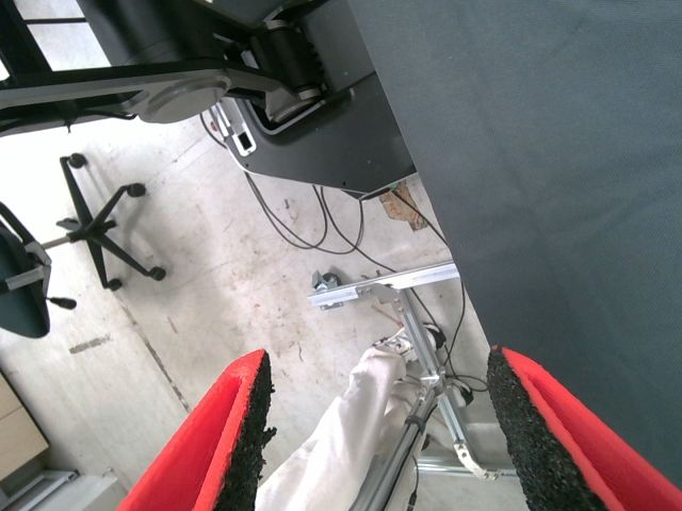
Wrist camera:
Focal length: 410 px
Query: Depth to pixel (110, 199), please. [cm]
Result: Approximately 185 centimeters.
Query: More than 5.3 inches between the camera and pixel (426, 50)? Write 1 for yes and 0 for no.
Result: 1
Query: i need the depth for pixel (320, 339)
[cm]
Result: Close to 166 centimeters.
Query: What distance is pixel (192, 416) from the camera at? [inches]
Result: 3 inches from the camera.
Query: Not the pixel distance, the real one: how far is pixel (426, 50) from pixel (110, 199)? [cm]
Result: Estimated: 198 centimeters.
